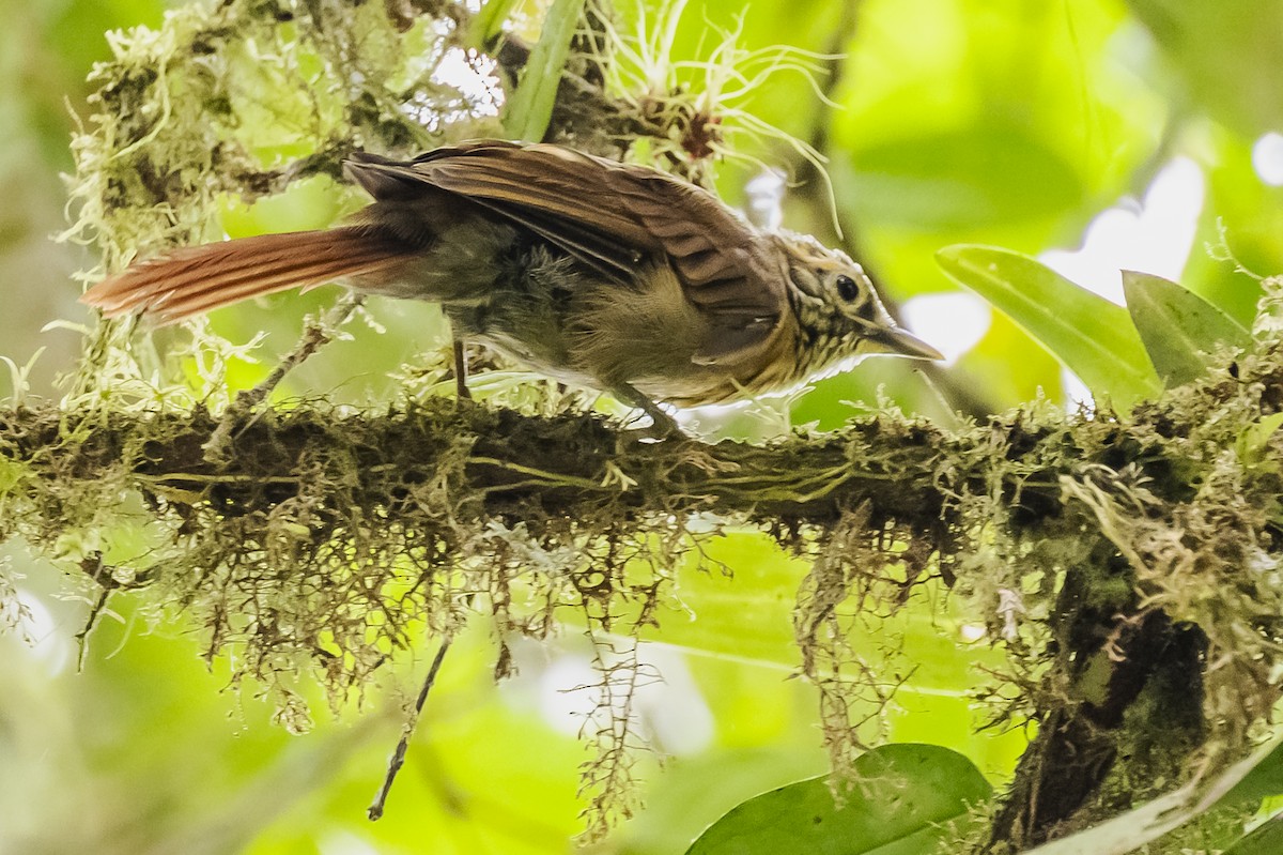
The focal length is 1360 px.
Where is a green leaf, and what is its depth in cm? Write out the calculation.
Position in the image: (1059, 319)
Edges: (945, 246), (1159, 391)
Span in the image = √((1159 − 945)² + (391 − 246)²) = 258 px
Physical span ≈ 5.3 cm
Distance = focal length × physical span ÷ span in the image = 1360 × 5.3 ÷ 258 = 27.9 cm
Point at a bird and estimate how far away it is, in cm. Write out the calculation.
Position in the image: (562, 275)
Edges: (101, 281), (934, 352)
Span in the image = √((934 − 101)² + (352 − 281)²) = 836 px
Physical span ≈ 17.2 cm
Distance = focal length × physical span ÷ span in the image = 1360 × 17.2 ÷ 836 = 28.0 cm
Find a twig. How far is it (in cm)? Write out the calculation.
Position in the image: (406, 734)
Edges: (371, 821), (448, 636)
Span in the image = √((448 − 371)² + (821 − 636)²) = 200 px
Physical span ≈ 3.9 cm
Distance = focal length × physical span ÷ span in the image = 1360 × 3.9 ÷ 200 = 26.5 cm
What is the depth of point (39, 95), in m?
0.354
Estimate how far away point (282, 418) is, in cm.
25.3
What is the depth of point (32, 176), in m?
0.364
